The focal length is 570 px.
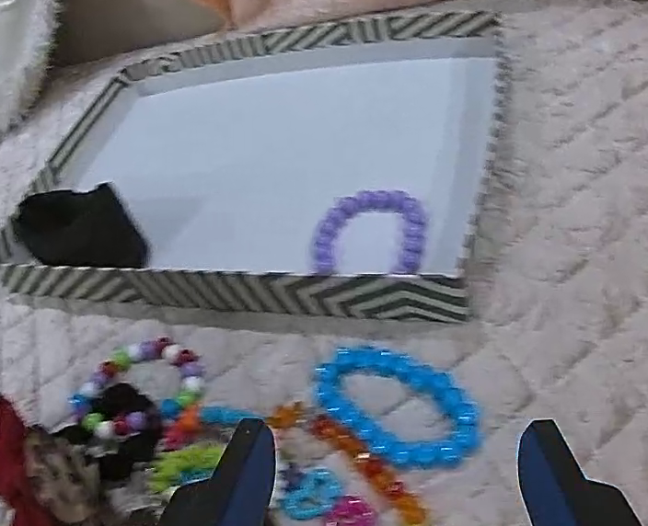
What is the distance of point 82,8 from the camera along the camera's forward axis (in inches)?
24.67

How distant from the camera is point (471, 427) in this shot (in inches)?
8.15

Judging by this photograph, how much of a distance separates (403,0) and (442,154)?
0.694 feet

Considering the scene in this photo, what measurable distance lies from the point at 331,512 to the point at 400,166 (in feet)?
0.645

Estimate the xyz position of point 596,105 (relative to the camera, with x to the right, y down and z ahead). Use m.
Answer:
(0.165, -0.100, 0.311)

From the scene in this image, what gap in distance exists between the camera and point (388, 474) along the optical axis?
0.207 meters

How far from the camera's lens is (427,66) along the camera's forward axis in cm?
38.1

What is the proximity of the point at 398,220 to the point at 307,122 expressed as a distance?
121 mm

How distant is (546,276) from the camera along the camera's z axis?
249 millimetres

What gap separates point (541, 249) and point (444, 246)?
0.048 metres

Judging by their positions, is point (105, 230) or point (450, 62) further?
point (450, 62)

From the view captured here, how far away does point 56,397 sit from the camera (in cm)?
29.6

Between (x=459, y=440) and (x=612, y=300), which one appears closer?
(x=459, y=440)

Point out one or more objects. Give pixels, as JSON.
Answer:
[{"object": "turquoise bracelet", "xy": [398, 406]}]

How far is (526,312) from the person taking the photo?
0.790 feet

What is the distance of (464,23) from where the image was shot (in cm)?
35.8

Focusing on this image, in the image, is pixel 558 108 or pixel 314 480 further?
pixel 558 108

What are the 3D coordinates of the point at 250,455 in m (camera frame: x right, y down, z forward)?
(-0.014, 0.036, 0.101)
